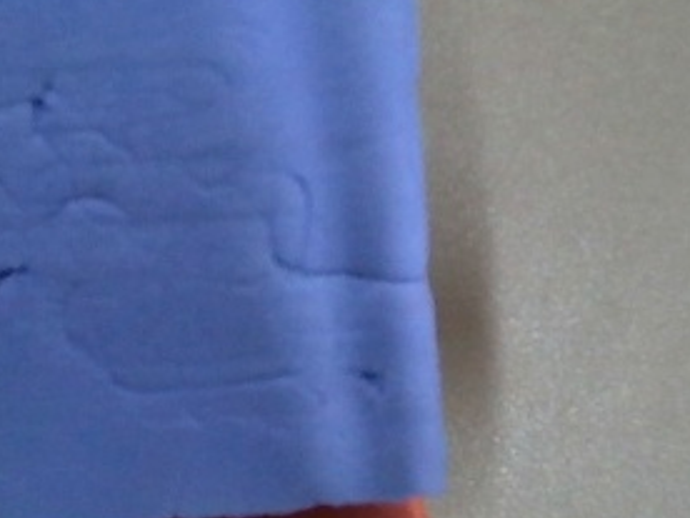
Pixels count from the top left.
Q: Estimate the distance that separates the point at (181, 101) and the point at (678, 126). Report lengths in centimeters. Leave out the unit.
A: 9.4
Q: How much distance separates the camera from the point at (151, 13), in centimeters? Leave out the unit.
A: 9.2
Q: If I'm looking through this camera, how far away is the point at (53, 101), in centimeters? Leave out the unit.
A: 9.3
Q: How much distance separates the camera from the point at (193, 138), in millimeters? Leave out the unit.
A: 95
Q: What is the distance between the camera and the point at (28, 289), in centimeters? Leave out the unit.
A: 9.7
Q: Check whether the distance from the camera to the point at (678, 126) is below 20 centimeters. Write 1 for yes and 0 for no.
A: 1
